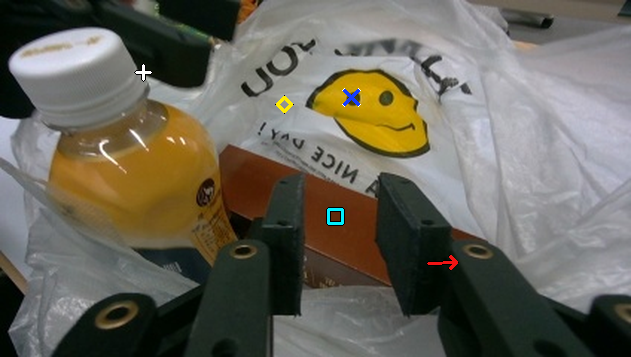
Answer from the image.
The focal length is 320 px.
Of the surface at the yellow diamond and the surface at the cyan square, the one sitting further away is the surface at the yellow diamond.
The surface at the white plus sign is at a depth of 13.0 cm.
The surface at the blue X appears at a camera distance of 26.6 cm.
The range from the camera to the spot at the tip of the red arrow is 6.9 cm.
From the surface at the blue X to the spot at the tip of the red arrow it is 21.5 cm.
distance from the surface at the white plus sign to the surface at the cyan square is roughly 11.6 cm
